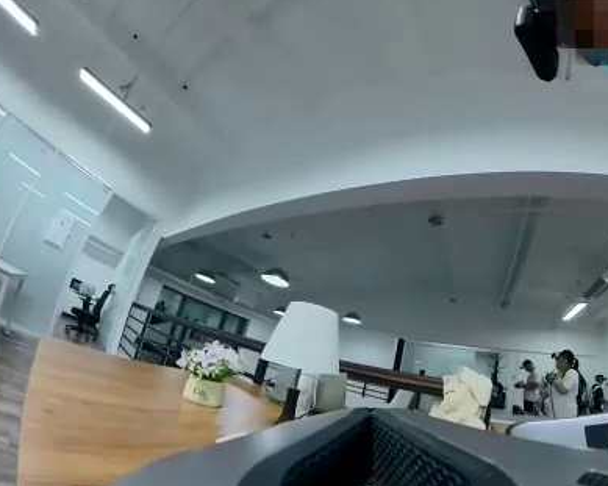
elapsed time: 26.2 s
Where along the depth axis is the surface at <533, 167>, counting from the camera? Answer in feet. Roughly is fine. Reply in plain English.
3 feet from the camera.
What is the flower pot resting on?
The flower pot is on the wooden desk.
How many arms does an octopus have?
An octopus has eight arms.
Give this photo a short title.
Desk in a bright, open office
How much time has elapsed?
26.2 seconds have elapsed.
Along the viewing direction, how far away is the surface at <483, 214>? Answer in feet. Roughly is fine. Reply in plain English.
The camera is 8 feet from the surface at <483, 214>.
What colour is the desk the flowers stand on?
Light brown
